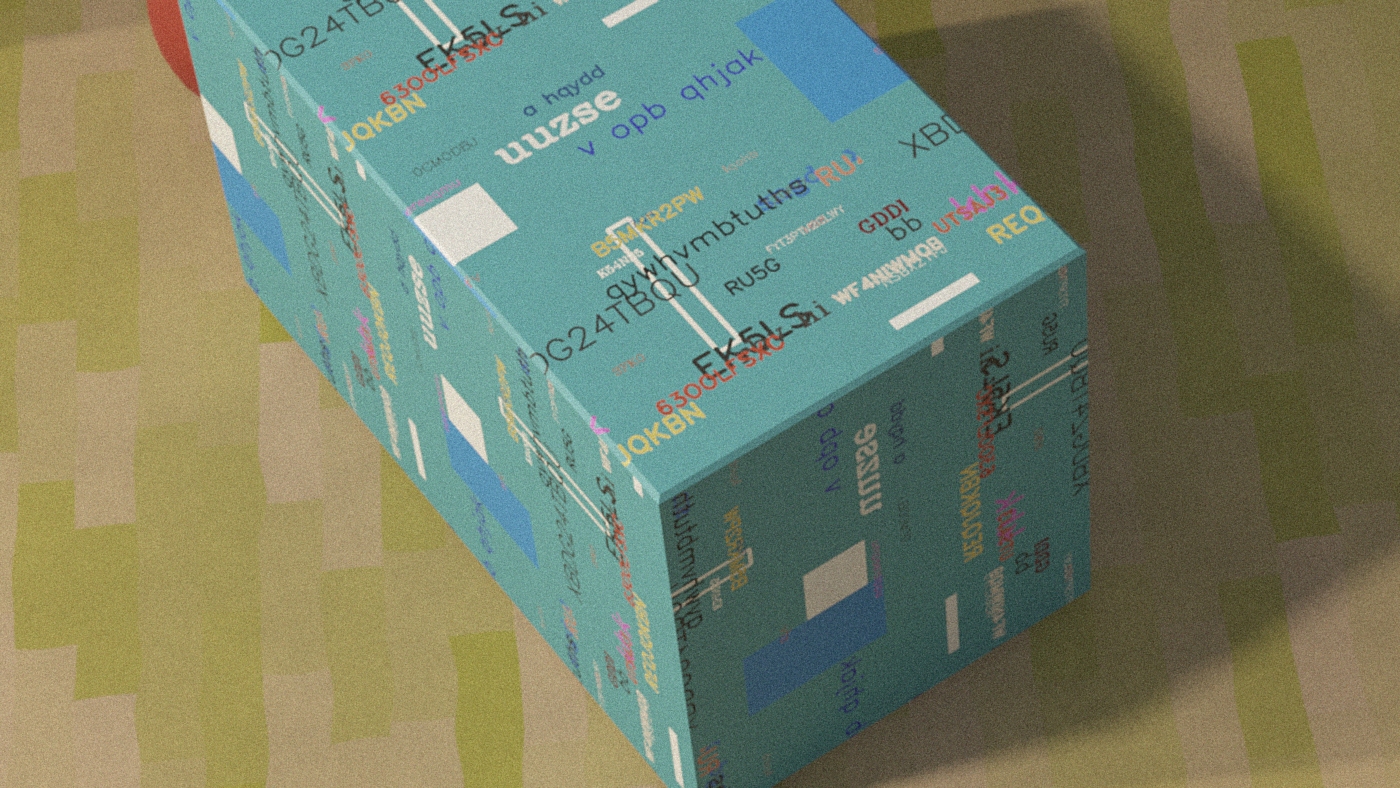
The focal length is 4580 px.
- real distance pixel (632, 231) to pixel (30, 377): 0.138 m.
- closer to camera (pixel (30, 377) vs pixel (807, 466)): Pixel (807, 466).
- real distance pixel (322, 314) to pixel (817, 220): 0.105 m.
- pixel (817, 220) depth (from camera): 0.629 m.
